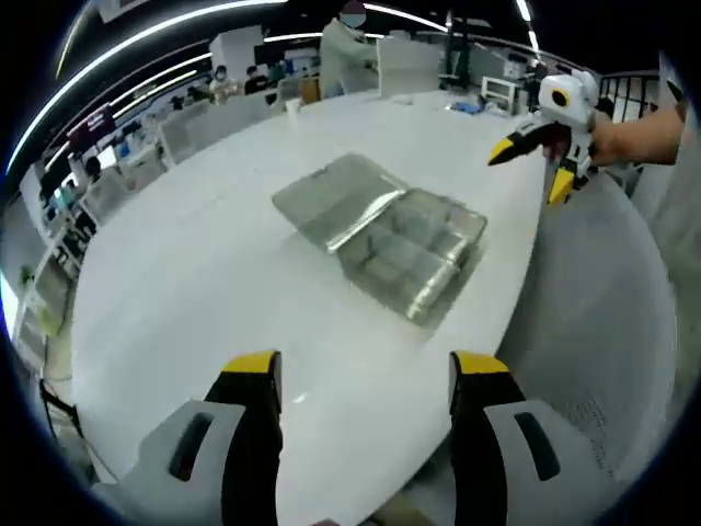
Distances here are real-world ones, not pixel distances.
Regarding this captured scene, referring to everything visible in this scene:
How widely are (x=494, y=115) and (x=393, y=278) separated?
3.754 ft

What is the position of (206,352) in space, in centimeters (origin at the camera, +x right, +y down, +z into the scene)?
(-18.4, 11.7, 21.7)

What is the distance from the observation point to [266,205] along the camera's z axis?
0.403 metres

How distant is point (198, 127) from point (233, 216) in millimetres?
808

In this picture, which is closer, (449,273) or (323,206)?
(449,273)

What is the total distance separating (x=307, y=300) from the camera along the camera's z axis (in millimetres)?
262

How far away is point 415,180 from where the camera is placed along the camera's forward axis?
0.422m

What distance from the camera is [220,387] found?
66 millimetres

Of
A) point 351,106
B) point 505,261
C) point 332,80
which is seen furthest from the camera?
point 332,80

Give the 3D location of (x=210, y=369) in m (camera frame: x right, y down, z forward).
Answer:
(-0.171, 0.131, 0.202)

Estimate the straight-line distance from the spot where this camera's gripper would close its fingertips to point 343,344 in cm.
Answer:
10.8

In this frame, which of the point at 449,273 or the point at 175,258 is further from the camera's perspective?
the point at 175,258

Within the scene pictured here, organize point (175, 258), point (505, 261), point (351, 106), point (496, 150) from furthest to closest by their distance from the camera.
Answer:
point (351, 106) → point (175, 258) → point (505, 261) → point (496, 150)

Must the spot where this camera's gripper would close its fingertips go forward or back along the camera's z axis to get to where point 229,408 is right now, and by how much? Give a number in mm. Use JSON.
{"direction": "back", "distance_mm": 68}

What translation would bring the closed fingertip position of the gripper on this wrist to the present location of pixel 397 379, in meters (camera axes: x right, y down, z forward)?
(0.037, 0.067, 0.070)

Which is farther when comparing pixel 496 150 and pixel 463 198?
pixel 463 198

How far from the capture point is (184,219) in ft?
1.358

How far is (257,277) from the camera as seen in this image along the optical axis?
0.290 m

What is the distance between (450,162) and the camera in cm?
47.3

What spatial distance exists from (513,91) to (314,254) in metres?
1.345

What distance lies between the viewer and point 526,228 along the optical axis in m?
0.317

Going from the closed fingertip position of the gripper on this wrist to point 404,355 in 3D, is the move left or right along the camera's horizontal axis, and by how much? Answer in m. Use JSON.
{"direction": "right", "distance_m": 0.046}

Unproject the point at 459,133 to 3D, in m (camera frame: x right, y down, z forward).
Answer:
(0.316, -0.388, 0.622)

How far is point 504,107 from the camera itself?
89.1cm

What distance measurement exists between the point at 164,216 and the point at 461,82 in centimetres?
219.7

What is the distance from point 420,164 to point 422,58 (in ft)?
3.986

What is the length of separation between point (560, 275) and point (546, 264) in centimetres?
3.9
